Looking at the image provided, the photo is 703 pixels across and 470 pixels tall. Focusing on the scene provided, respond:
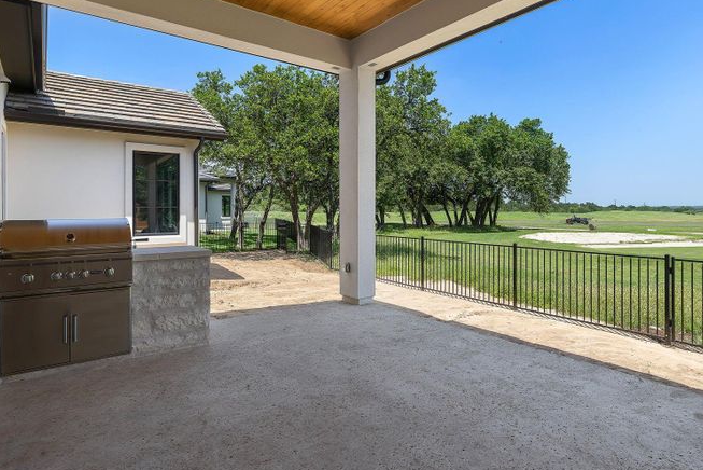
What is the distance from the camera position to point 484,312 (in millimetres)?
5031

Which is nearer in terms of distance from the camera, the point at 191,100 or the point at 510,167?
the point at 191,100

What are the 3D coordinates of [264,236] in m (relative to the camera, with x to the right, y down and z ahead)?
(-3.11, 0.01, 15.06)

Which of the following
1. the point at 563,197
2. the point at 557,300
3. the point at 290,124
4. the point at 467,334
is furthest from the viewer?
the point at 563,197

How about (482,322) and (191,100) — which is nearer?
(482,322)

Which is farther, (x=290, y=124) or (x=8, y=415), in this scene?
(x=290, y=124)

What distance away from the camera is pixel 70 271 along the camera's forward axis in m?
3.25

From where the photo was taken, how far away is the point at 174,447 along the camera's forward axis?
219cm

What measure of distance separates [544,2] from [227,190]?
20.3 meters

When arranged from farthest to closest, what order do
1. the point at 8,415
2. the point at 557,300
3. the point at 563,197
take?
the point at 563,197 > the point at 557,300 > the point at 8,415

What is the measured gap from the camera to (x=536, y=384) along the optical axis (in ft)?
9.50

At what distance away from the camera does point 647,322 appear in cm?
391

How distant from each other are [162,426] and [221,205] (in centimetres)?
2087

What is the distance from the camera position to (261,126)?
1171 centimetres

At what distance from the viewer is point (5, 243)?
3053 mm

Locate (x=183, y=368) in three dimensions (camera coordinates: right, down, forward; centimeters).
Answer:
(-130, 103, 334)

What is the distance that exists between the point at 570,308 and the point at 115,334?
15.7ft

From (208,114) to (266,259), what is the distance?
13.0 ft

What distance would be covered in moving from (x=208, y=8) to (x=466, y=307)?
4.53 m

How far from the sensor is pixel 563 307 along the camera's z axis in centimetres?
496

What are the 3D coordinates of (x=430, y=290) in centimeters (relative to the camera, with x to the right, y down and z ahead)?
(127, 86, 640)

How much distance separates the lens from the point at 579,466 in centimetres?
192

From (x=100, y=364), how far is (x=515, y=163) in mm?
19783
